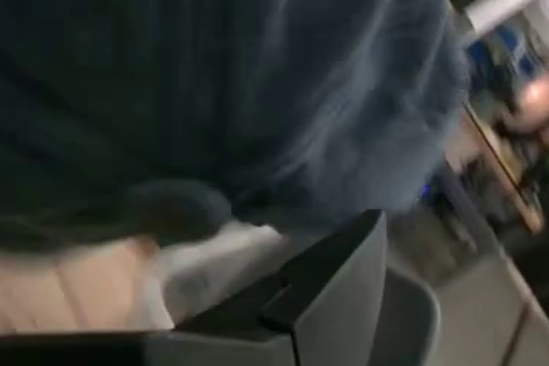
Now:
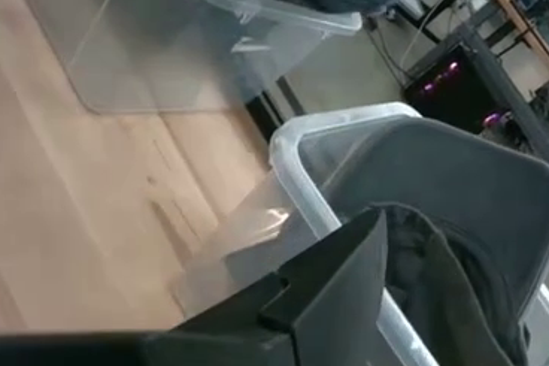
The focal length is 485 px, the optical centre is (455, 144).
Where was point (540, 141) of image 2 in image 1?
[468, 214]
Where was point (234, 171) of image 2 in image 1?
[113, 277]
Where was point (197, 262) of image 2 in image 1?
out of view
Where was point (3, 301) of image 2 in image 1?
out of view
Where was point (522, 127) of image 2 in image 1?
[452, 200]
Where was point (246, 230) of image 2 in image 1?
hidden
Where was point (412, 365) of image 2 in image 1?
out of view
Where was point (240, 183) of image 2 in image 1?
[118, 291]
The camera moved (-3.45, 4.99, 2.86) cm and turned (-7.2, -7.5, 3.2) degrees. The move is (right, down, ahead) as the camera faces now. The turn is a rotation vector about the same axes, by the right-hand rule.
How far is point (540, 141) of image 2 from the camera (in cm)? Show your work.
Match in image 1: (468, 214)
Lens distortion: small
With the camera's turn undone = (468, 214) rotated by (7.2, 7.5, -3.2) degrees = (534, 150)
Disparity in y = 150 − 141 = 9 px, too small to triangulate
Depth by eye ≈ 297.8 cm
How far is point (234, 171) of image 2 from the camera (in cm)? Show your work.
Match in image 1: (113, 277)
Lens distortion: too large to triangulate
Depth by eye ≈ 41.6 cm
